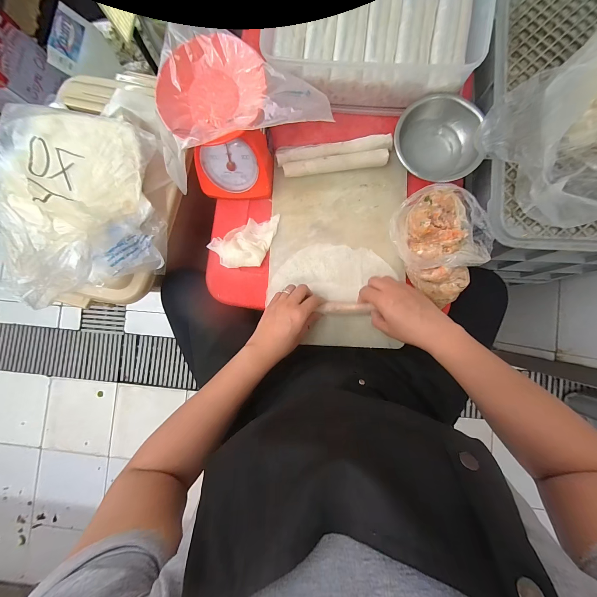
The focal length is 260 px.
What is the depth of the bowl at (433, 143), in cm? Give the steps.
Edge pixels: (394, 148), (481, 148)
Real size ≈ 16.0 cm
Size in pixels = 481 − 394 = 87 px
Distance from the camera = focal length × real size / size in pixels = 260 × 16.0 / 87 = 47.8 cm
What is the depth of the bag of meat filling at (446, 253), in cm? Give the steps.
Edge pixels: (476, 200), (408, 279)
Real size ≈ 18.0 cm
Size in pixels = √((476 − 408)² + (279 − 200)²) = 104 px
Distance from the camera = focal length × real size / size in pixels = 260 × 18.0 / 104 = 45.0 cm
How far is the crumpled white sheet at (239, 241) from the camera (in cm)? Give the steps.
Edge pixels: (211, 250), (279, 215)
Real size ≈ 15.2 cm
Size in pixels = √((279 − 211)² + (250 − 215)²) = 76 px
Distance from the camera = focal length × real size / size in pixels = 260 × 15.2 / 76 = 52.0 cm
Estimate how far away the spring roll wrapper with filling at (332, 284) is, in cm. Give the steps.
Edge pixels: (287, 259), (397, 278)
Real size ≈ 20.8 cm
Size in pixels = √((397 − 287)² + (278 − 259)²) = 112 px
Distance from the camera = focal length × real size / size in pixels = 260 × 20.8 / 112 = 48.3 cm
